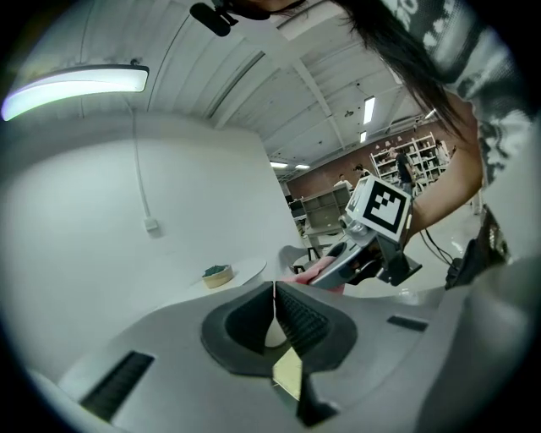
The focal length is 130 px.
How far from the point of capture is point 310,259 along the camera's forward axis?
1.84m

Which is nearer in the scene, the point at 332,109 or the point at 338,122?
the point at 332,109

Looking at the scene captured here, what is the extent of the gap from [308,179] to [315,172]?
446 millimetres

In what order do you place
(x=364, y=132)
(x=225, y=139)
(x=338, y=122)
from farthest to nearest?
1. (x=364, y=132)
2. (x=338, y=122)
3. (x=225, y=139)

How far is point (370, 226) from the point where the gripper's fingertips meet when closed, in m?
0.12

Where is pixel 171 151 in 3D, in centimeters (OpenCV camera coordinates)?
(-99.2, -64.0, 98.5)

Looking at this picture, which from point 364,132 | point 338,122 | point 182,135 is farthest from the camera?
point 364,132

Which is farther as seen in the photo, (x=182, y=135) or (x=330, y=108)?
(x=330, y=108)

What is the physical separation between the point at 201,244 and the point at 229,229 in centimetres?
33.5

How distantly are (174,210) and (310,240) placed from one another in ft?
6.91

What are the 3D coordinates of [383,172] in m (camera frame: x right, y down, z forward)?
(4.453, -1.761, 3.936)

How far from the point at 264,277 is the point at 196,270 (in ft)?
2.63

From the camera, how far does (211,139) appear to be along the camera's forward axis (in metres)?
1.39

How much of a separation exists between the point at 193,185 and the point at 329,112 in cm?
265.0

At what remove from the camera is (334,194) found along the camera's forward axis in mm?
2042

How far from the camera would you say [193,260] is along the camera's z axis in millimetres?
954

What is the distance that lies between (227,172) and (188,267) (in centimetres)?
111.9

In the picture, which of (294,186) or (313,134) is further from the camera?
(294,186)

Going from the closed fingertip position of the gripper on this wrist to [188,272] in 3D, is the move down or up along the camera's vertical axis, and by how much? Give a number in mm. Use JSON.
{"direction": "down", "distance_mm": 415}

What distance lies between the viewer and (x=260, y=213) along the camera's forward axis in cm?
171.1

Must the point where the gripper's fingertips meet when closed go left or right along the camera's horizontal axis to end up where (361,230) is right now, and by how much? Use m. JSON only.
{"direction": "right", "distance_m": 0.117}

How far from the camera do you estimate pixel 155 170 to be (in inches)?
33.78

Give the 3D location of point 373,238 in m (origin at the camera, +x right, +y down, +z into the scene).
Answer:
(0.129, 0.029, 0.135)

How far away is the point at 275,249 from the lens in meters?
1.74

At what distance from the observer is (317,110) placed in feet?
6.57

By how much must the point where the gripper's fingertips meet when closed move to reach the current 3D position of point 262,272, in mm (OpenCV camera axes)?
(-116, 631, 1347)

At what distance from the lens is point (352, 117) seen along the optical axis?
8.176 feet
